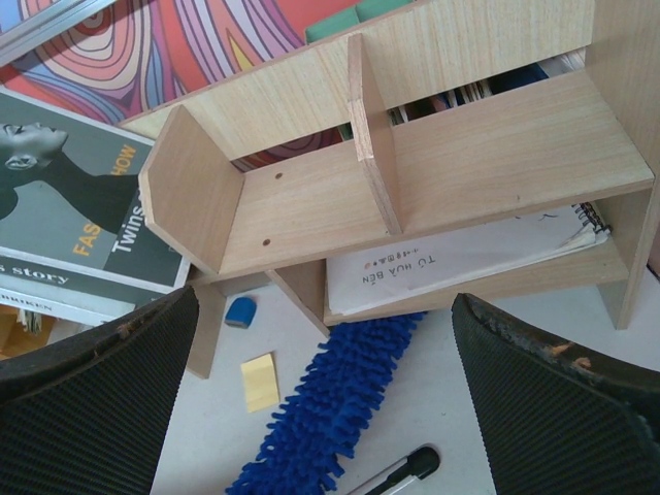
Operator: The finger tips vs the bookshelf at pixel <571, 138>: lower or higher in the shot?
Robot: In the shot, the finger tips appear lower than the bookshelf at pixel <571, 138>.
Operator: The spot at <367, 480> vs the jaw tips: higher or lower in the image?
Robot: In the image, the spot at <367, 480> appears lower than the jaw tips.
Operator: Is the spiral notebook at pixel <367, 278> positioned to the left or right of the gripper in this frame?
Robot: Going by the photo, right.
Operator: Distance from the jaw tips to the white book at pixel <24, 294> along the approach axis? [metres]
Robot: Roughly 0.114 metres ahead of the tips.
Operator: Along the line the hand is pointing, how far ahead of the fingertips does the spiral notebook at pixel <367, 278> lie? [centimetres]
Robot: 19.5 centimetres along the approach axis.
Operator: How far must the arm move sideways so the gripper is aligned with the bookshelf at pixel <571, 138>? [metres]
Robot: Something like 0.196 metres right.
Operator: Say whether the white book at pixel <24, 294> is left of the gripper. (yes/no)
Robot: yes
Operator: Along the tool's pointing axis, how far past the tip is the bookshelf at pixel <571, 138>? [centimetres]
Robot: 20.0 centimetres from the fingertips.
